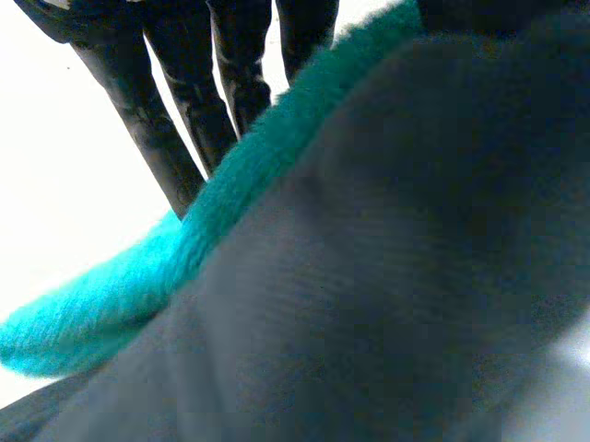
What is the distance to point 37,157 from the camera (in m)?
0.44

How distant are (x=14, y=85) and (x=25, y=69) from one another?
0.02 meters

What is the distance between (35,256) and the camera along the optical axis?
44.2cm

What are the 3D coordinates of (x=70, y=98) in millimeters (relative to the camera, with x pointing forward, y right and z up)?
(457, -287, 161)

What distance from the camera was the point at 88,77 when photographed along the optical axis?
1.524ft

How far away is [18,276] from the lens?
0.44 m

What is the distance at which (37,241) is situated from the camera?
44.3 cm

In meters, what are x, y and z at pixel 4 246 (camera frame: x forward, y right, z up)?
(0.430, -0.350, -0.027)

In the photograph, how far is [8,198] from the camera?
16.98 inches

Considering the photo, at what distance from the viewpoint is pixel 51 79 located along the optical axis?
0.45 metres

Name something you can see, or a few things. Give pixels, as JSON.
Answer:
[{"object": "green cloth", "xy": [119, 295]}, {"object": "dark grey cloth", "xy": [395, 277]}]

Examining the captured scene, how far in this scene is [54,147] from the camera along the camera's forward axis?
0.45 m
